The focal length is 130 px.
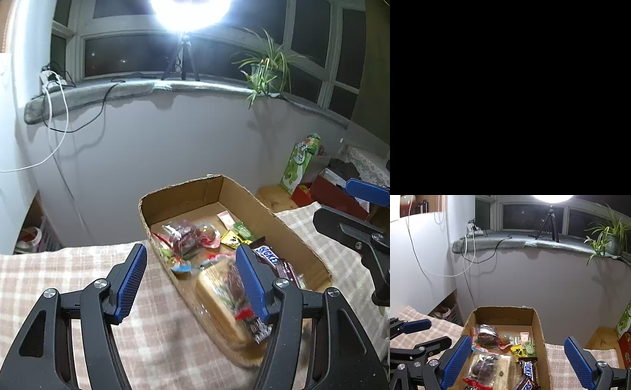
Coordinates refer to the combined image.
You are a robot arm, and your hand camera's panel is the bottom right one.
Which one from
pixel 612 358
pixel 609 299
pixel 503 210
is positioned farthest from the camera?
pixel 503 210

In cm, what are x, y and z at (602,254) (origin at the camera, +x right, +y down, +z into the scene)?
(36.2, -16.3, 38.9)

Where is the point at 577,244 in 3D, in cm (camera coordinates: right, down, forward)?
(36.5, -27.5, 59.7)

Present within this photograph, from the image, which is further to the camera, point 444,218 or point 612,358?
point 444,218

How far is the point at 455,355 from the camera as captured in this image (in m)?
0.079

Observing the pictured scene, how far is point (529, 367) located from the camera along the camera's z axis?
0.711 ft

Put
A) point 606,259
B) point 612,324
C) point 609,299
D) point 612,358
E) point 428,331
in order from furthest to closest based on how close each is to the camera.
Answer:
point 612,324 > point 609,299 > point 606,259 > point 428,331 > point 612,358

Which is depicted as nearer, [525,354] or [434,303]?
[525,354]

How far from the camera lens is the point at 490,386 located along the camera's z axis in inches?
6.38

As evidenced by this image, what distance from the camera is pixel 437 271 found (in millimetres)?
622

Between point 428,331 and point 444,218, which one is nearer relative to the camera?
point 428,331

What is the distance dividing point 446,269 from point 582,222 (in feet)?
4.134

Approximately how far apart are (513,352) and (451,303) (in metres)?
0.740

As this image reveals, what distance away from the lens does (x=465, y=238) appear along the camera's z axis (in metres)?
0.624

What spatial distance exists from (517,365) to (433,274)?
61.4 centimetres

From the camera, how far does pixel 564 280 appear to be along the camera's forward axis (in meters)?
0.573

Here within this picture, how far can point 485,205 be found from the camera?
1.009 meters

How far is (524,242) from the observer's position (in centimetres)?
53.9

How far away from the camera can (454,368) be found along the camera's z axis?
7.2cm

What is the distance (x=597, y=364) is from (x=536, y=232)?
1279 millimetres

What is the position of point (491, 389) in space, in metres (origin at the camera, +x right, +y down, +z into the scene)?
(-0.032, 0.154, 0.159)

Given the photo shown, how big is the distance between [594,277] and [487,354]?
573mm

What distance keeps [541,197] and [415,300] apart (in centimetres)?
78.1
